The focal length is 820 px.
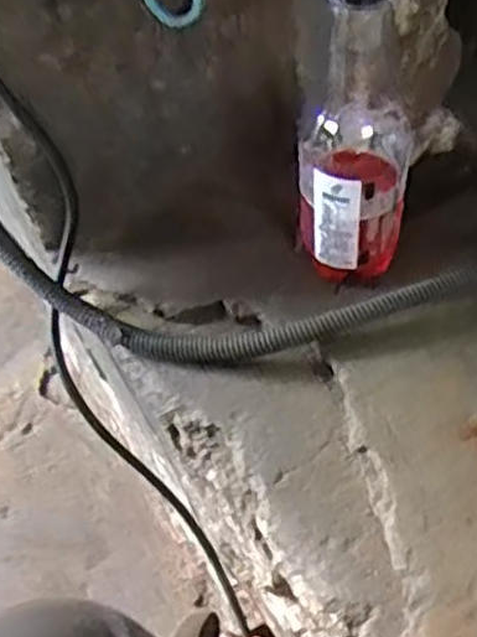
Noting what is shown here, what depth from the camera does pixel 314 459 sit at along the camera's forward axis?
43.5cm

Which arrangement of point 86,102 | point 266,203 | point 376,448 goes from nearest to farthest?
1. point 376,448
2. point 86,102
3. point 266,203

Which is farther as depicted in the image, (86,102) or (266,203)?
(266,203)

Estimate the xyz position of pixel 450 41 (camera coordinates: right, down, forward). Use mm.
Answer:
(133, -173, 504)

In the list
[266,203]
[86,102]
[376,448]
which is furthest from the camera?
[266,203]

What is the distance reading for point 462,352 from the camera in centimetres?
44.9

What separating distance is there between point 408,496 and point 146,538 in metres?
0.297

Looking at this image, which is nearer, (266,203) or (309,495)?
(309,495)

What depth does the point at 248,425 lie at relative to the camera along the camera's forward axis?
17.77 inches

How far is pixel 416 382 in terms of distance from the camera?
0.442m

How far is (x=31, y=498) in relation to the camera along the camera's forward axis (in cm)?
67.8

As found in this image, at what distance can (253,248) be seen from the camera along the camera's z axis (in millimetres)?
525

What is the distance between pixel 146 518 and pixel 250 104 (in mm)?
327

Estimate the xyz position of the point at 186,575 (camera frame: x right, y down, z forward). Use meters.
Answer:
(-0.038, 0.194, 0.627)

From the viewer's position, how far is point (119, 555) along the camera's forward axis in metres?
0.642

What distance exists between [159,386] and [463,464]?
17.6 centimetres

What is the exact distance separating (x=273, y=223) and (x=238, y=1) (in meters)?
0.133

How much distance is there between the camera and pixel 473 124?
588 mm

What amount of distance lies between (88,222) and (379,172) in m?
0.208

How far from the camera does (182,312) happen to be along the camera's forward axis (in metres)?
0.497

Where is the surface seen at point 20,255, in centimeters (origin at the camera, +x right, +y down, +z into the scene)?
(-12.2, -3.5, 49.0)

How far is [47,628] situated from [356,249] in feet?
0.787

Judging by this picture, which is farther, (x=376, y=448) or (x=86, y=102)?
(x=86, y=102)
